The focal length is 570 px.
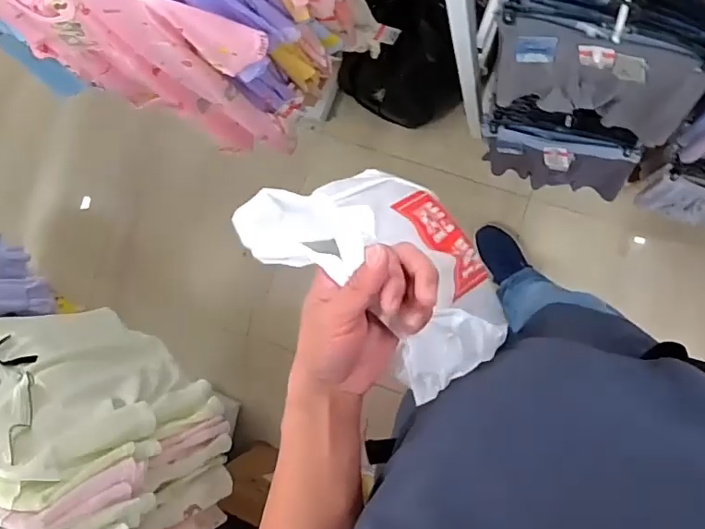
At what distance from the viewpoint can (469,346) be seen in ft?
1.501

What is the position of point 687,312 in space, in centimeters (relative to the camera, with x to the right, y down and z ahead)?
(82.4, 15.1, 125.2)

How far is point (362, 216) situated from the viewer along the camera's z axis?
0.432 meters

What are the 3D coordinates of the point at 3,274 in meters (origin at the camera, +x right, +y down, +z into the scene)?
(-0.837, 0.069, 1.163)

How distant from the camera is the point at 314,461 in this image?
0.410 meters

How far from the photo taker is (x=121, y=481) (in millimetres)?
689

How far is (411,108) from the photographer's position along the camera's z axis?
140.0 cm

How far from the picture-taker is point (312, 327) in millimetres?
395

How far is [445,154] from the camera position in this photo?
1.377 metres

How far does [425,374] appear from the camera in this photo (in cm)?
44.4

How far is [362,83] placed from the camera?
143.0 cm

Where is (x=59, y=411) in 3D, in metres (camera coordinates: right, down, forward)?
(-0.422, 0.221, 0.709)
